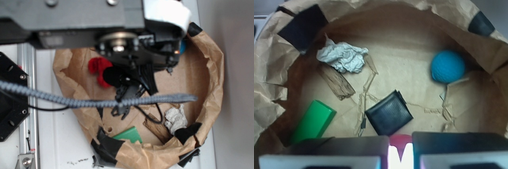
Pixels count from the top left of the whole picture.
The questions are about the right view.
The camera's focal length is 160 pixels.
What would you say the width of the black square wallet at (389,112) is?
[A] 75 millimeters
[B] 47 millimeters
[B] 47 millimeters
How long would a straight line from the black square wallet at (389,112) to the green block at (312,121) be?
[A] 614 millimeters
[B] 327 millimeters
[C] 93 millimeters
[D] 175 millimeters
[C] 93 millimeters
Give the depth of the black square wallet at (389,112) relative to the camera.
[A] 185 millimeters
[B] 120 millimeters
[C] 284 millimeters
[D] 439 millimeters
[A] 185 millimeters
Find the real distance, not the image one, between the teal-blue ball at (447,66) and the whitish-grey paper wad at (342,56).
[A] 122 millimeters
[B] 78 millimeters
[A] 122 millimeters
